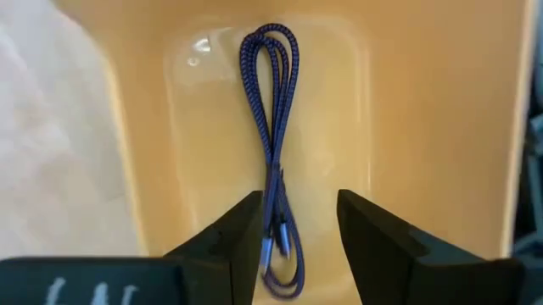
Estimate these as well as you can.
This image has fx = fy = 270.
[INFO] the yellow bin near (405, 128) alignment move from the gripper axis: Right 59 millimetres; up 18 millimetres.
[INFO] approach-axis distance from the gripper tips to the yellow bin: 40 millimetres.
